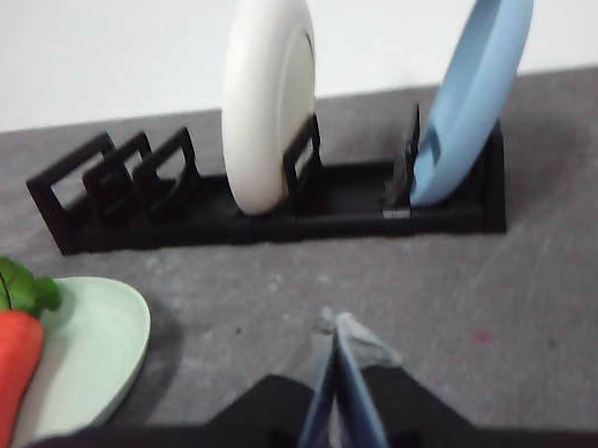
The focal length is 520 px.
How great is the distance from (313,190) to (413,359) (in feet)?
0.77

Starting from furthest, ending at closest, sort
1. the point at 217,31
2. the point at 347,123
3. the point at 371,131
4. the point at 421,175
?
1. the point at 217,31
2. the point at 347,123
3. the point at 371,131
4. the point at 421,175

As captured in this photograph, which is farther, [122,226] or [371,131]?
[371,131]

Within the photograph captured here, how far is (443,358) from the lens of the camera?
0.29 meters

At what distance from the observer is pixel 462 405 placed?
0.26 meters

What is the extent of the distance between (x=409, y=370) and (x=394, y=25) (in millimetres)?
551

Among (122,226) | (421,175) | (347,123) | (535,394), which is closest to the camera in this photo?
(535,394)

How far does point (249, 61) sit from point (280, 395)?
0.997 feet

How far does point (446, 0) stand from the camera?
26.62 inches

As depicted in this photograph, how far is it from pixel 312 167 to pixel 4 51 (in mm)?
646

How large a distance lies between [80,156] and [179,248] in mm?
144

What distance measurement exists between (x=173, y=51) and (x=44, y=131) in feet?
0.97

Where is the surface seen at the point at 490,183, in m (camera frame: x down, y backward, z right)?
(-0.030, -0.373, 0.140)

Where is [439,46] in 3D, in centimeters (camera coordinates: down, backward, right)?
(-24.5, -70.7, 19.4)

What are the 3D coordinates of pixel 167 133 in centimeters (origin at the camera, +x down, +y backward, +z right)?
(-13.4, -78.0, -19.2)

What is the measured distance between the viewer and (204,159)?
654 millimetres

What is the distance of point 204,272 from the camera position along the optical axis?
1.413 ft

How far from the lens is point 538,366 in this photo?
0.27 metres

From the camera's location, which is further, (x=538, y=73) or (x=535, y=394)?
(x=538, y=73)

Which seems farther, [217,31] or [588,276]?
[217,31]

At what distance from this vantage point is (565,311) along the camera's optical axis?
0.30 meters

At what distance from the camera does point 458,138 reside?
32.6 centimetres

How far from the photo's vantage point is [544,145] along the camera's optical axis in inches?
19.52
